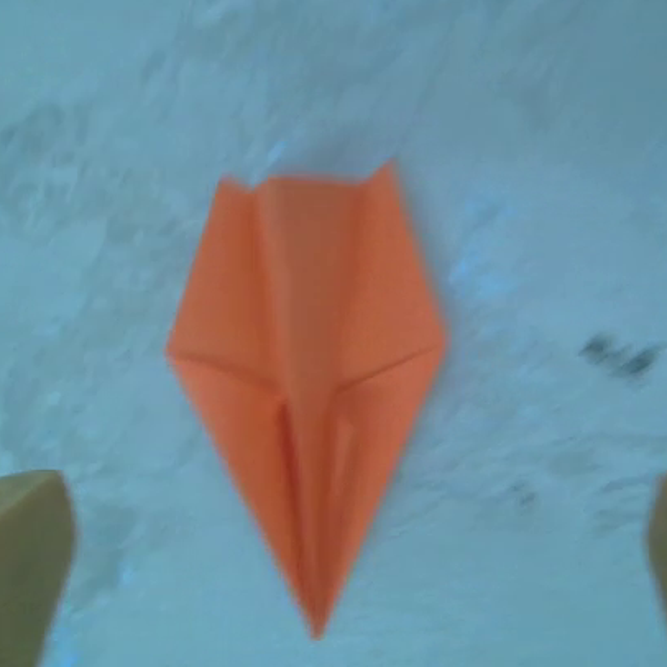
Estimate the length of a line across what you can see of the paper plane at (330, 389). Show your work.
Actual size ≈ 10.7 cm
Edges: (207, 429), (443, 353)
Size in the image = sqrt((443 - 207)^2 + (429 - 353)^2) = 248 px
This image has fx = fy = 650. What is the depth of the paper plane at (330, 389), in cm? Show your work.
Depth = focal length * actual size / size in the image = 650 * 10.7 / 248 = 28.0 cm
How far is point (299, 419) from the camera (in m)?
0.28
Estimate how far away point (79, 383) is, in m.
0.32
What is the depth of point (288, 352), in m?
0.29
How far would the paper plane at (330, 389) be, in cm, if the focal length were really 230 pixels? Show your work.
Depth = focal length * actual size / size in the image = 230 * 10.7 / 248 = 9.9 cm
